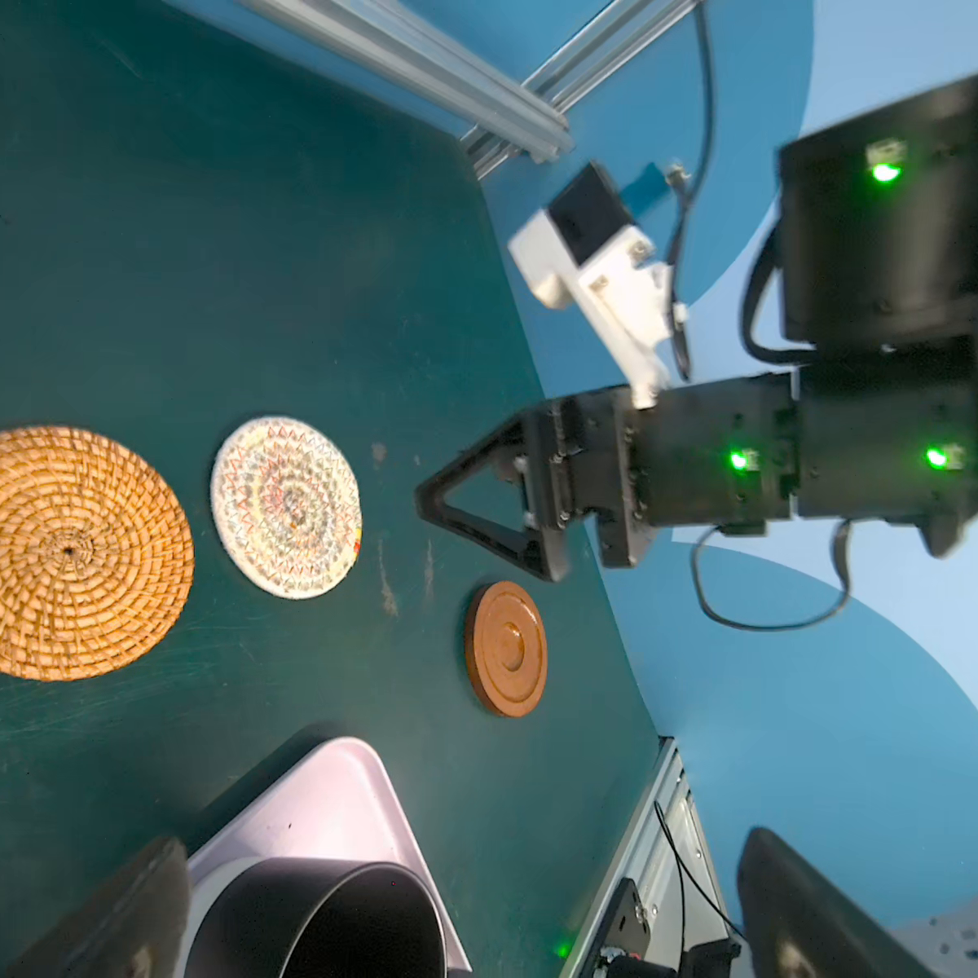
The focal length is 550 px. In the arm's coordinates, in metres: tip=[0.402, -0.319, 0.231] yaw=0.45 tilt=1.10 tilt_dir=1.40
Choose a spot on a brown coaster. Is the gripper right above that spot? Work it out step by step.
Brown coaster: at (504, 649)
Where the gripper would land: (61, 798)
Gap right in the picture: about 0.302 m
Gap up in the picture: about 0.091 m
Picture right, in the arm's axes = (cos(yaw), sin(yaw)) = (cos(0.45), sin(0.45)) = (0.900, 0.435)
Picture up, in the arm's axes = (-sin(yaw), cos(yaw)) = (-0.435, 0.900)
Move = gap right * picture right + gap up * picture up = 0.302 * (0.900, 0.435) + 0.091 * (-0.435, 0.900) = (0.232, 0.213) m
Target = tip + move = (0.402, -0.319) + (0.232, 0.213) = (0.634, -0.106) m
Distance to move = sqrt(0.232^2 + 0.213^2) = 0.315 m
Lined up (within 0.02 m)? 0.315 >= 0.02, so no
